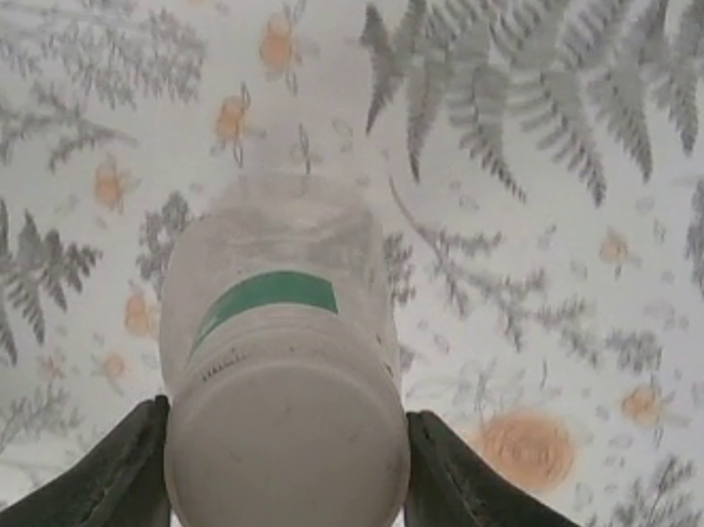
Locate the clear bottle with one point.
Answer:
[271, 224]

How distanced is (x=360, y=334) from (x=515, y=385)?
0.22m

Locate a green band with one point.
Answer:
(264,294)

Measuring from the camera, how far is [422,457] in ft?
0.41

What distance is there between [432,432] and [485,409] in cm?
23.6

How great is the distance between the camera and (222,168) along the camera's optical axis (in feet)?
1.16

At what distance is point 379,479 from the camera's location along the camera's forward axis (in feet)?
0.43

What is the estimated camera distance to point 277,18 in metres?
0.34

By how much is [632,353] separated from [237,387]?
0.844 ft

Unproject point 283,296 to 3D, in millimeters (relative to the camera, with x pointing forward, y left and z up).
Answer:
(149, 12, -6)

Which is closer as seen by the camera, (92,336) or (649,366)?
(649,366)

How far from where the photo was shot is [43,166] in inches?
14.36

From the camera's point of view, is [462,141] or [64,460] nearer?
[462,141]

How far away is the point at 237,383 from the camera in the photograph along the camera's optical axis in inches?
4.94

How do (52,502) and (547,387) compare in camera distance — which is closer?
(52,502)

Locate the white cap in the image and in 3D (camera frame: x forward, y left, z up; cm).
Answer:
[290,470], at (12.8, 1.0, -3.2)

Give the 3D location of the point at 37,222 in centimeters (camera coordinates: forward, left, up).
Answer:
(37.0, 14.2, 1.9)

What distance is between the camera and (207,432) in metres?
0.13

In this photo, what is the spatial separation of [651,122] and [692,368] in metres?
0.10

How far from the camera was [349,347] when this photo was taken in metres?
0.14
